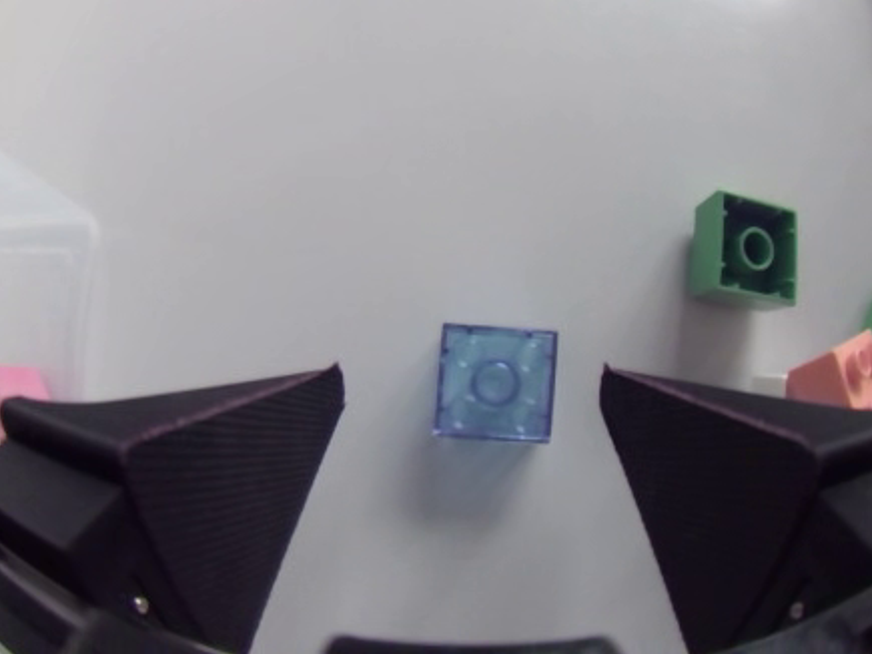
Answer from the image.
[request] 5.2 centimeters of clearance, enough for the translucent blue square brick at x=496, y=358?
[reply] yes
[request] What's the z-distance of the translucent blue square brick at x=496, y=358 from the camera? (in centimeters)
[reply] ~11.8 centimeters
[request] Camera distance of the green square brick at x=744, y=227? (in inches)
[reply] ~4.8 inches
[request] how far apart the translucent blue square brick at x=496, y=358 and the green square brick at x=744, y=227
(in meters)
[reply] ~0.086 meters
